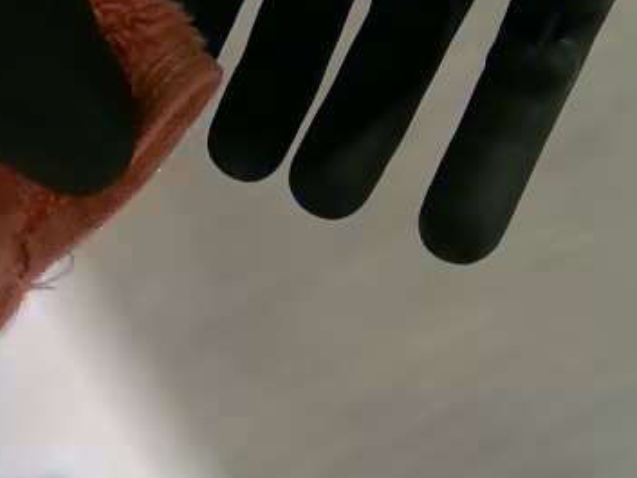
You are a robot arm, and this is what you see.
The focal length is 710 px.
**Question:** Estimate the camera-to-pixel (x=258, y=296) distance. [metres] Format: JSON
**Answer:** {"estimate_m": 0.578}

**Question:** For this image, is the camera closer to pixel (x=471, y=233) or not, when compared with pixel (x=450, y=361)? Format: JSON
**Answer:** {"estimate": true}

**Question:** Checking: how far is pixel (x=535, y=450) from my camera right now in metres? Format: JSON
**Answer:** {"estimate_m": 0.564}

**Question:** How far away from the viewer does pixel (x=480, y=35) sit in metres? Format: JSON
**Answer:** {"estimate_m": 0.512}

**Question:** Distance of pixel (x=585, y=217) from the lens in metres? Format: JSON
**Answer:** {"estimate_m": 0.523}

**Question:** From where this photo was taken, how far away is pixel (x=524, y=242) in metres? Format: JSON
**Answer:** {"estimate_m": 0.534}

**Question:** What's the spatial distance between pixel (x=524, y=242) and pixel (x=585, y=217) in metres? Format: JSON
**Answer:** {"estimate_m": 0.044}

